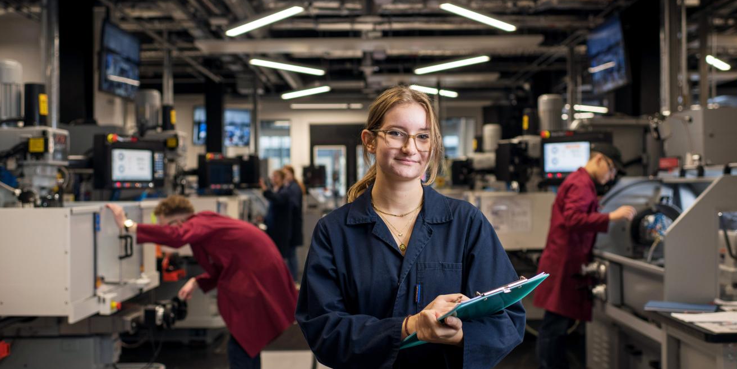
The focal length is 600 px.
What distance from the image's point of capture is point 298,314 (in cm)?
151

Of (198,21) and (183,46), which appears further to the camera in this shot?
(183,46)

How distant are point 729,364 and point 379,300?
1.88 metres

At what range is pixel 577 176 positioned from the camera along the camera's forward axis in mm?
3925

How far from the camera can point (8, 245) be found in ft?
9.93

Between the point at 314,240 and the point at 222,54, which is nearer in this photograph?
the point at 314,240

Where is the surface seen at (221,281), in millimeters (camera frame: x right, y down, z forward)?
(-810, 534, 3304)

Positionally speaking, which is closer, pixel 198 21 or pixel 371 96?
pixel 198 21

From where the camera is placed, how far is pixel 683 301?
299 centimetres

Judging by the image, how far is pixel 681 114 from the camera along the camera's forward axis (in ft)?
13.7

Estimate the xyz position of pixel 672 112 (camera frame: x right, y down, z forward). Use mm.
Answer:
(2222, -524, 4418)

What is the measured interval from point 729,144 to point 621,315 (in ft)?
4.59

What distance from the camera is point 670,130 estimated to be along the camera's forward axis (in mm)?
4284

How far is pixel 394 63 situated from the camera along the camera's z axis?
1221 cm

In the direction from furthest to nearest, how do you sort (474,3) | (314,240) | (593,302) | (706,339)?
(474,3), (593,302), (706,339), (314,240)

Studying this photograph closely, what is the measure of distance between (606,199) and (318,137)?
11.4m

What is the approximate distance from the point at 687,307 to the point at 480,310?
2.10 meters

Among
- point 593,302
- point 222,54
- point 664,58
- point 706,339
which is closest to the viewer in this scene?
point 706,339

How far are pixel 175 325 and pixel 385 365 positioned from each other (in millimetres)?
4687

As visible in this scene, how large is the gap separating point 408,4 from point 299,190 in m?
2.74

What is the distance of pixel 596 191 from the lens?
4.06 m

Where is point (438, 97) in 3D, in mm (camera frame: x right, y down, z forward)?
(1123, -1388, 9633)

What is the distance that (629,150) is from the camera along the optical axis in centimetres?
503
